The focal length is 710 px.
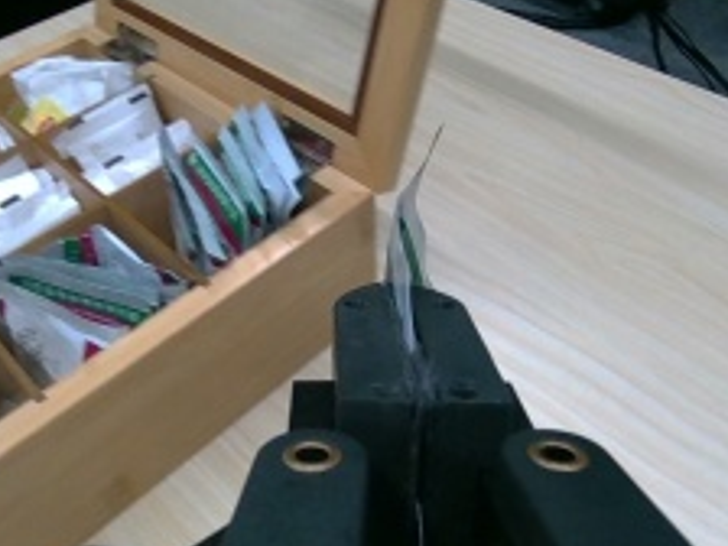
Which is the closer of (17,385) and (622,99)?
(17,385)

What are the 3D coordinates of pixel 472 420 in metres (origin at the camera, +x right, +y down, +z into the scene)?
(0.012, 0.016, 0.078)

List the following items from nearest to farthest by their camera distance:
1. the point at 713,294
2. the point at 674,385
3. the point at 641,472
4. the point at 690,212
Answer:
the point at 641,472 < the point at 674,385 < the point at 713,294 < the point at 690,212

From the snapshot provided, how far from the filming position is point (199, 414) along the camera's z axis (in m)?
0.283

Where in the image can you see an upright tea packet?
(407,251)

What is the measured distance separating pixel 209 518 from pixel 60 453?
2.73 inches

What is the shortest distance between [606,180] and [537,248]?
7.2 cm

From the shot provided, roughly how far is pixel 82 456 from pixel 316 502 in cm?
20.7

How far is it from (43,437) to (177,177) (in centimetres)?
11.3

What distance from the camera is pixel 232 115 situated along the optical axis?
33.6 cm

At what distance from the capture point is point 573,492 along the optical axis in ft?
0.211

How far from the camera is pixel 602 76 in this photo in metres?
0.487

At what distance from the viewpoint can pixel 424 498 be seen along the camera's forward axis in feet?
0.267

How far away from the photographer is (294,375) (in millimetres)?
321

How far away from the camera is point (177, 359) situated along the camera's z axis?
0.255 metres

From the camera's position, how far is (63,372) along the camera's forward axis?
26.3cm

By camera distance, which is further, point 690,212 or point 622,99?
point 622,99

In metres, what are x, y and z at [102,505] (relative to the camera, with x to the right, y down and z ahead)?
(-0.101, 0.090, 0.264)
